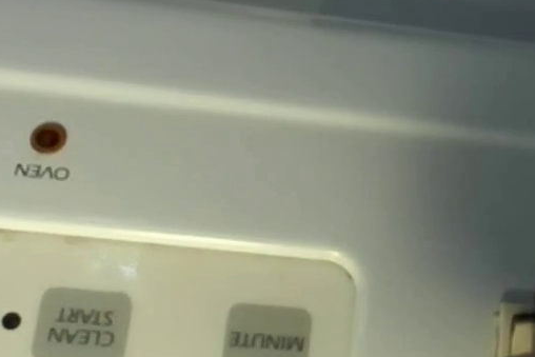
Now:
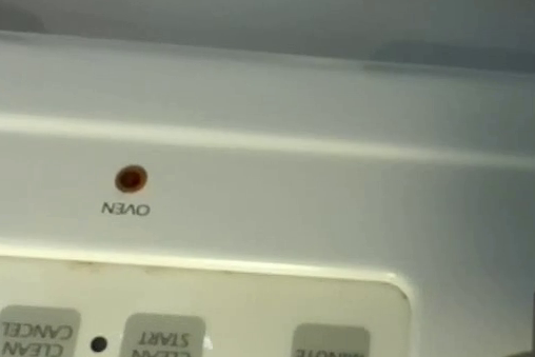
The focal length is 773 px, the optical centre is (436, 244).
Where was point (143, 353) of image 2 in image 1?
[61, 331]
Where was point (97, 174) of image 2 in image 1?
[10, 131]
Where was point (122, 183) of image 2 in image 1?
[38, 143]
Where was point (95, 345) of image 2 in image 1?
[7, 322]
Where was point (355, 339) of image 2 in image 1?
[295, 322]
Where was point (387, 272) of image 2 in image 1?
[332, 250]
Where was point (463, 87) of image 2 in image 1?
[421, 51]
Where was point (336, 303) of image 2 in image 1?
[275, 282]
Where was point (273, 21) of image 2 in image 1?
out of view
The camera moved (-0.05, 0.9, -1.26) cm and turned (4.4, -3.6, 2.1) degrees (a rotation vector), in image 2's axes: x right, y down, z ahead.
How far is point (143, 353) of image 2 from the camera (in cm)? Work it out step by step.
In image 1: (61, 331)
Lens distortion: small
Corrected for the turn = (61, 331) rotated by (-4.4, 3.6, -2.1) degrees = (120, 401)
Disparity in y = 401 - 353 = 48 px
Pixels from centre = 401 - 244 = 157 px
Depth = (focal length * move down - pixels from centre * move ahead) / disparity = (773 * 0.9 - 157 * (-1.26)) / 48 = (695.7 - (-197.82)) / 48 = 893.52 / 48 = 18.6 cm
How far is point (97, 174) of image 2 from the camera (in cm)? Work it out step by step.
In image 1: (10, 131)
Lens distortion: small
Corrected for the turn = (10, 131) rotated by (-4.4, 3.6, -2.1) degrees = (71, 208)
Disparity in y = 208 - 174 = 34 px
Pixels from centre = 208 - 244 = -36 px
Depth = (focal length * move down - pixels from centre * move ahead) / disparity = (773 * 0.9 - (-36) * (-1.26)) / 34 = (695.7 - 45.36) / 34 = 650.34 / 34 = 19.1 cm
